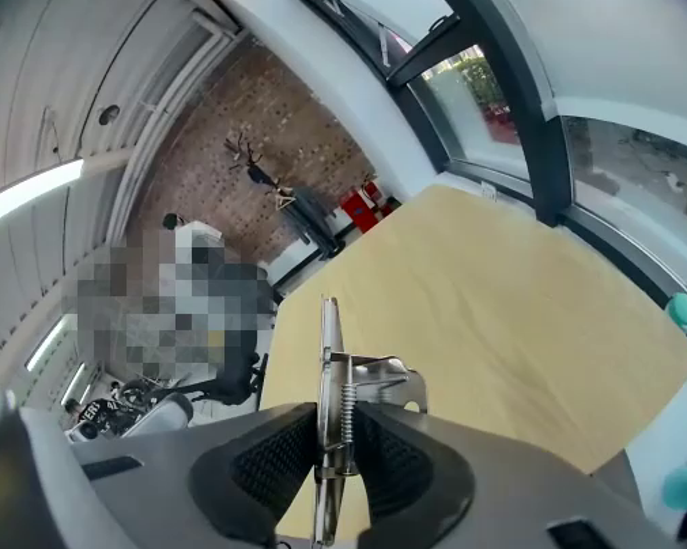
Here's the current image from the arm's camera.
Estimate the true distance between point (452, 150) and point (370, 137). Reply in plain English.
My estimate is 57 cm.
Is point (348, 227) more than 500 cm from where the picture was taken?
no
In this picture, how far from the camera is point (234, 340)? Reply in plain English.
Around 131 cm.
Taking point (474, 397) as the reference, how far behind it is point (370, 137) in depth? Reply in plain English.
Around 115 cm, I think.
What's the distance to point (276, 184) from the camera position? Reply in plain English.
Roughly 221 cm from the viewpoint.
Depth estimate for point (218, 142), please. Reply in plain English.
Looks like 212 cm.
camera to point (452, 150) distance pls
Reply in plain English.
About 128 cm.
